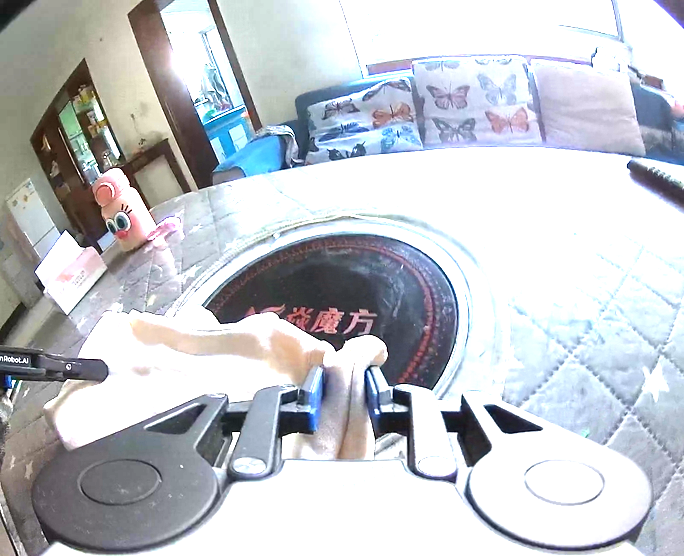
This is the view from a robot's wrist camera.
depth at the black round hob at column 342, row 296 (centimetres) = 25.6
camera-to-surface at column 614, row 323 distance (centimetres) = 15.7
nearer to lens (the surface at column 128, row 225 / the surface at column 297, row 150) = surface at column 128, row 225
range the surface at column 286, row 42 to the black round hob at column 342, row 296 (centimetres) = 207.0
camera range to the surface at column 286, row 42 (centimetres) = 151.1
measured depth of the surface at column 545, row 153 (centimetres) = 36.8
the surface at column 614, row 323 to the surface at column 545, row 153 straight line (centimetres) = 33.4
